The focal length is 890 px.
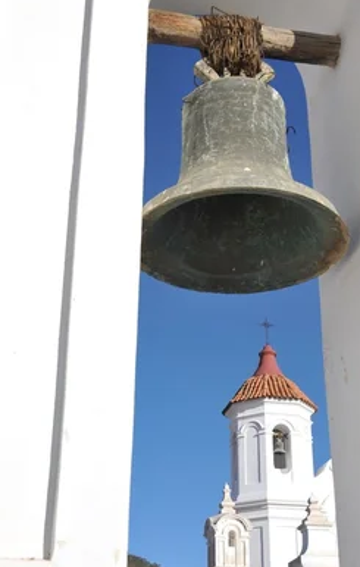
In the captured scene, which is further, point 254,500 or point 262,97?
point 254,500

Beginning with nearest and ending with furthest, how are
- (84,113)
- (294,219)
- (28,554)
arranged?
(28,554) < (84,113) < (294,219)

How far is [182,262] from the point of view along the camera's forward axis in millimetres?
2527

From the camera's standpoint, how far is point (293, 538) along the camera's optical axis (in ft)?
70.9

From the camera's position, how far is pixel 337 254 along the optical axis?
2405 millimetres

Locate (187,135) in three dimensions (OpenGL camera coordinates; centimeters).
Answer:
(2, 42, -252)

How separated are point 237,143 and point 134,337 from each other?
734 millimetres

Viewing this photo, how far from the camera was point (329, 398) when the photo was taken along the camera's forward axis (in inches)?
100

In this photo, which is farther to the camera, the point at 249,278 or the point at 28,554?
the point at 249,278

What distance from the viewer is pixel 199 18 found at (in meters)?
2.62

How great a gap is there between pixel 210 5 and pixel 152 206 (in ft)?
3.88

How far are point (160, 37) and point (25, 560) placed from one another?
1.55 meters

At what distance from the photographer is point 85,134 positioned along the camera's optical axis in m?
2.09

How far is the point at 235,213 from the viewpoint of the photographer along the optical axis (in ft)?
8.48

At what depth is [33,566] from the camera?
1666 millimetres

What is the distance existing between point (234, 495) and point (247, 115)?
20936 millimetres

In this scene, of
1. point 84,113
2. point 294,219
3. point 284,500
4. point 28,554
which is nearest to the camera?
point 28,554

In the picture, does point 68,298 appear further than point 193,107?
No

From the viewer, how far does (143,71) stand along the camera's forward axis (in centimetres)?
221

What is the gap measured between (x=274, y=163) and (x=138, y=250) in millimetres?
560

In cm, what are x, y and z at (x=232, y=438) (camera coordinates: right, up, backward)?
(133, -388, -2264)

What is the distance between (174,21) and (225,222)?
0.61 meters

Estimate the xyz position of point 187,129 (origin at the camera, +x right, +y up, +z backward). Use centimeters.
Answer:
(2, 44, -253)
